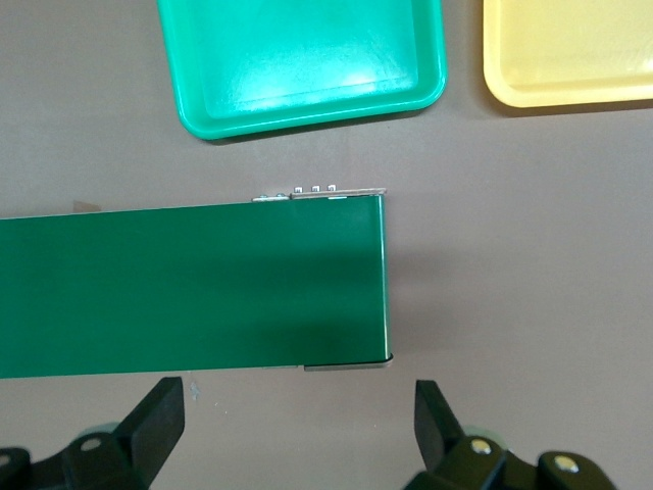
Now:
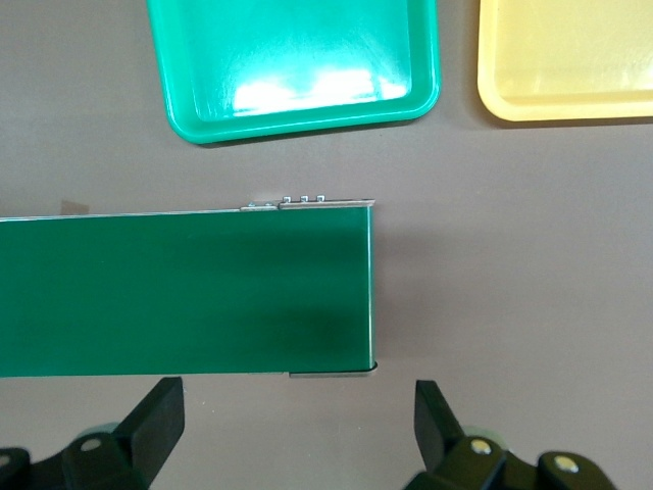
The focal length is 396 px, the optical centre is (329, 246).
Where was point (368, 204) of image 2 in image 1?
[380, 192]
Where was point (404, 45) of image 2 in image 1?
[409, 38]
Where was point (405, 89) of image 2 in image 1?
[412, 80]
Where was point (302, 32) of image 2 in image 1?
[309, 28]
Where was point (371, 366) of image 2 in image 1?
[387, 357]
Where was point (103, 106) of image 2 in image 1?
[115, 107]
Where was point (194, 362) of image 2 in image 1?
[208, 357]
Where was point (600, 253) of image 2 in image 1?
[613, 239]
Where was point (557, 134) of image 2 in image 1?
[564, 121]
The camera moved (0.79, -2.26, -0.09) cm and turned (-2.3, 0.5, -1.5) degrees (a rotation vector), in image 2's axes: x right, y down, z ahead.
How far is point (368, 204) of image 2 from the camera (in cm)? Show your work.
Match in image 1: (380, 192)
Lens distortion: small
With the camera's turn undone = (380, 192) rotated by (2.3, -0.5, 1.5) degrees = (378, 177)
Shift in y = 177 - 204 = -27 px
Pixels from centre = 177 - 246 = -69 px
Depth = (focal length * move down - pixels from centre * move ahead) / shift = (396 * (-2.26) - (-69) * (-0.09)) / (-27) = (-894.96 - 6.21) / (-27) = -901.17 / (-27) = 33.4 cm
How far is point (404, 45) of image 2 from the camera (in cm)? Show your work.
Match in image 1: (409, 38)
Lens distortion: small
With the camera's turn undone = (409, 38) rotated by (2.3, -0.5, 1.5) degrees = (413, 20)
Shift in y = 20 - 45 = -25 px
Pixels from centre = 20 - 246 = -226 px
Depth = (focal length * move down - pixels from centre * move ahead) / shift = (396 * (-2.26) - (-226) * (-0.09)) / (-25) = (-894.96 - 20.34) / (-25) = -915.3 / (-25) = 36.6 cm
